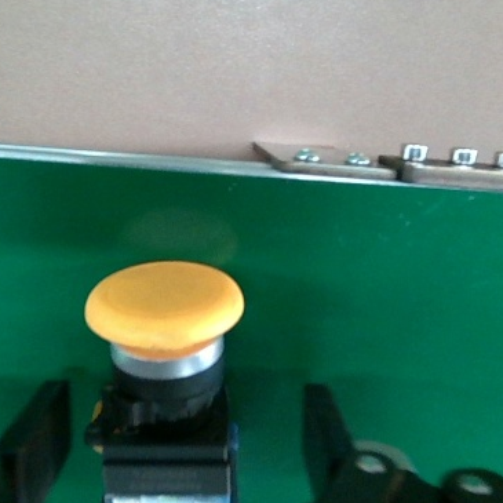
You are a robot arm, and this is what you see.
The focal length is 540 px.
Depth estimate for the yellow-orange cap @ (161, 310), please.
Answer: About 12.6 cm.
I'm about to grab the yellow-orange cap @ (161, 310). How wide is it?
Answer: About 3.8 cm.
